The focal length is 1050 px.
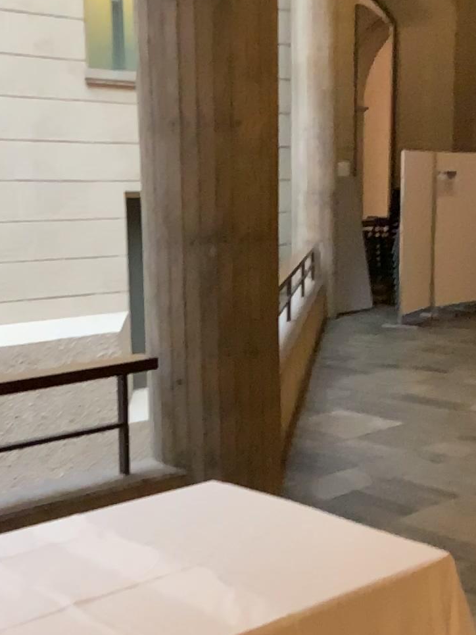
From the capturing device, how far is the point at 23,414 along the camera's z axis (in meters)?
3.68

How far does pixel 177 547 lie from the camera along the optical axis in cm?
250

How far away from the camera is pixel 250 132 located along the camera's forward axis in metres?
3.84

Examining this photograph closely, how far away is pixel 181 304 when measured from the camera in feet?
12.9

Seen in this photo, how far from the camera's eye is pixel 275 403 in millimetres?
4366

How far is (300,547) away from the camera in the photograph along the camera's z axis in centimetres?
246

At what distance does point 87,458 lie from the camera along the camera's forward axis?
12.7ft

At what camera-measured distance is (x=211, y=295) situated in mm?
3914
